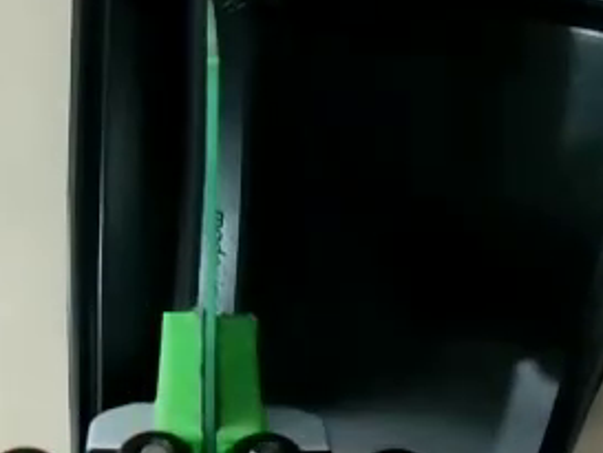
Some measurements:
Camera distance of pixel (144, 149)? 19.6 cm.
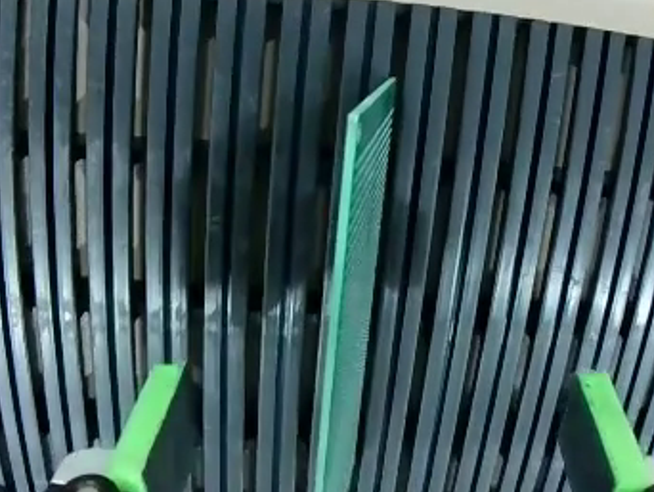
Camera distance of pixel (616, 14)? 18.4 cm.
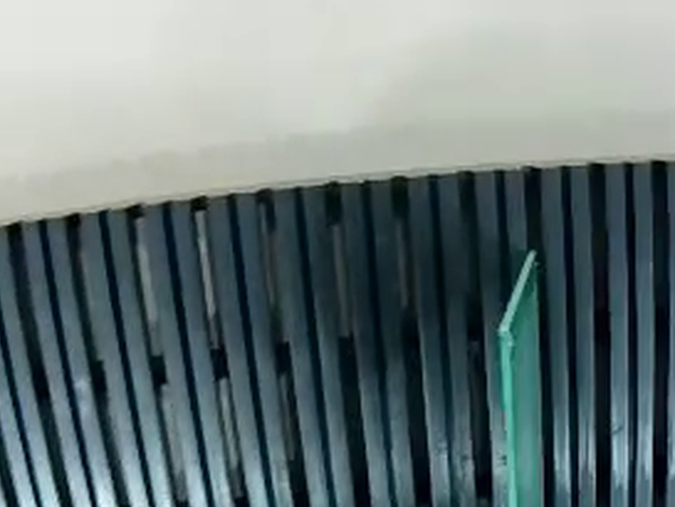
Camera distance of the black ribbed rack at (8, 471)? 22.7 cm.
